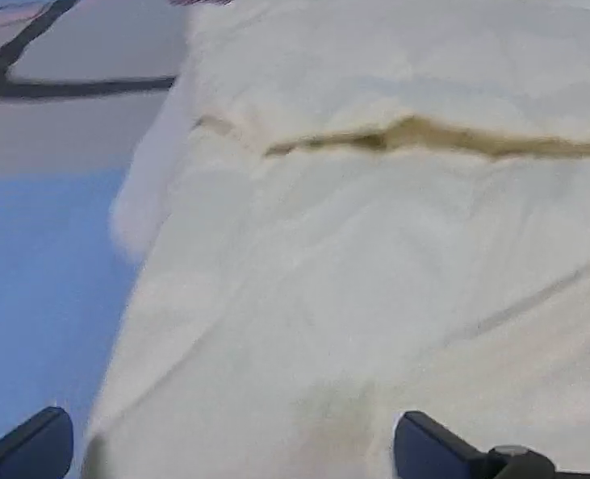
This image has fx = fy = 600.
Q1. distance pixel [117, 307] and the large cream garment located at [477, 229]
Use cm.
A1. 15.1

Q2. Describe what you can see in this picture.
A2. A large cream-coloured, creased piece of fabric lies over a blue and grey surface with dark lines, with the dark tips of your gripper visible at the bottom.

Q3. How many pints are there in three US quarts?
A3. There are 6 US pints in three US quarts.

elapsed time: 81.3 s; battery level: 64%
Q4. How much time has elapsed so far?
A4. The elapsed time is 81.3 seconds.

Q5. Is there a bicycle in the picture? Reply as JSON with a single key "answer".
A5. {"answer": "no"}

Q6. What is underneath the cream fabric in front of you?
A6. A blue and grey surface

